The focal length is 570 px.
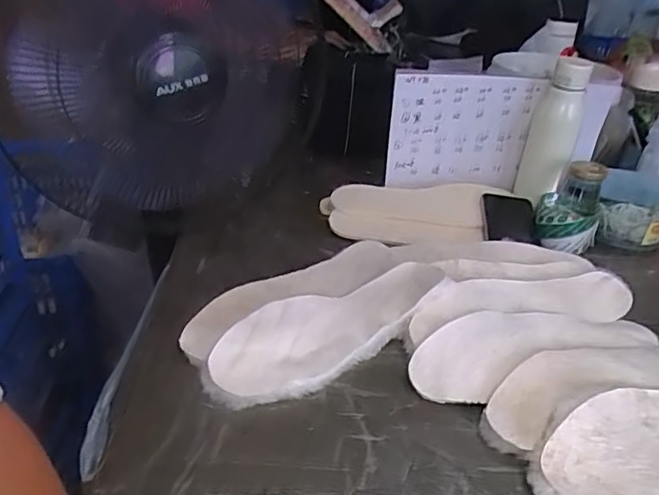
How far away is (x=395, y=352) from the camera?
58.9cm

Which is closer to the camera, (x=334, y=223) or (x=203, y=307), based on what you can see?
(x=203, y=307)

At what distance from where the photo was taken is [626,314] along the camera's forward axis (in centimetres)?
65.4

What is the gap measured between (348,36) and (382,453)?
121.7cm

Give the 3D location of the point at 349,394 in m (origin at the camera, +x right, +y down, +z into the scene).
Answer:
(0.019, 0.137, 0.533)

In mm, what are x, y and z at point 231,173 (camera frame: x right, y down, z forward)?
(-176, -132, 1018)

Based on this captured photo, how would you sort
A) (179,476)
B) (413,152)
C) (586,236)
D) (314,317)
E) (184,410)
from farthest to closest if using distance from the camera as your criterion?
(413,152), (586,236), (314,317), (184,410), (179,476)

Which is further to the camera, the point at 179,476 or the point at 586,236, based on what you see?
the point at 586,236

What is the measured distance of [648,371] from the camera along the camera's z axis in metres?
0.56

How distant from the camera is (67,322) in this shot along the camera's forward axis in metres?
1.14

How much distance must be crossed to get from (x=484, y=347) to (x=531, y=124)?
387 millimetres

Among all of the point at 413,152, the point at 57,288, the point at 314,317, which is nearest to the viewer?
the point at 314,317

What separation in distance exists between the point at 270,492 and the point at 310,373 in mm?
125

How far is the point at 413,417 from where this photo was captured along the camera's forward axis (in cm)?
52.3

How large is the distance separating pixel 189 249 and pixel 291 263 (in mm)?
131

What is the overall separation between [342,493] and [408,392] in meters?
0.13

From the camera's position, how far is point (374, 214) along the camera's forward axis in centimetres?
79.7

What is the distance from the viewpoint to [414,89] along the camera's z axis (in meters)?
0.82

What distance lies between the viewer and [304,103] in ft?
3.44

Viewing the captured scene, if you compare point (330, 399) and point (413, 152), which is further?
point (413, 152)

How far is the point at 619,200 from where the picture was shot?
805 mm

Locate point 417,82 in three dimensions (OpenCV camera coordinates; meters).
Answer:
(0.125, -0.235, 0.812)

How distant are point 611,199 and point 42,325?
106.0 centimetres
